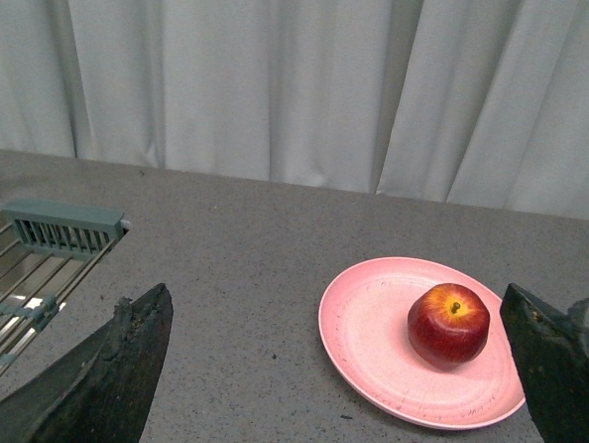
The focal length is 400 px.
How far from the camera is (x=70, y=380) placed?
0.216 feet

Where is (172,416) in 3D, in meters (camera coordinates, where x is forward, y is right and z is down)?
(0.358, -0.112, 0.178)

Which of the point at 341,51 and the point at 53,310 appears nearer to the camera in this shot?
the point at 53,310

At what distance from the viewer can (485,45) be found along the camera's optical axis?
1.897 ft

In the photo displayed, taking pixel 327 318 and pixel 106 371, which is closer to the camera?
pixel 106 371

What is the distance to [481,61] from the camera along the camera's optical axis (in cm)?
59.0

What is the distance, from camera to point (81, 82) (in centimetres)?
71.1

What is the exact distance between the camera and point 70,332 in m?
0.436

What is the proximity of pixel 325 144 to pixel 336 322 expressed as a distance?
34.9cm

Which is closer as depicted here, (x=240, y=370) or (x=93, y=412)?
(x=93, y=412)

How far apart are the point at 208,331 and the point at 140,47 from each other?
0.494m

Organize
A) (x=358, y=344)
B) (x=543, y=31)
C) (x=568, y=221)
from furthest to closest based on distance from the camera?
1. (x=568, y=221)
2. (x=543, y=31)
3. (x=358, y=344)

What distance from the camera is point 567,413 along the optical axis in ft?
0.253

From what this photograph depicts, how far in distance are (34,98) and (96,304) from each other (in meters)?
0.480

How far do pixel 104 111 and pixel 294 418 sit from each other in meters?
0.625

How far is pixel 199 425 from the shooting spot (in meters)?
0.352

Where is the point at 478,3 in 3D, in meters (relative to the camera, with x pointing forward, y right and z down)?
(0.550, 0.258, -0.305)

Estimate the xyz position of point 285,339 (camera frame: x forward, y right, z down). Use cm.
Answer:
(43.8, -1.0, 13.0)

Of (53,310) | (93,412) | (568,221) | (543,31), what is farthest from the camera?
(568,221)

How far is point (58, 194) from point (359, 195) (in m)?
0.526

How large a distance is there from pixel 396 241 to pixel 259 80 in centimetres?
34.0

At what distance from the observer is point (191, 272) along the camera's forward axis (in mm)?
525

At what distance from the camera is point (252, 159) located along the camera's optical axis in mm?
731
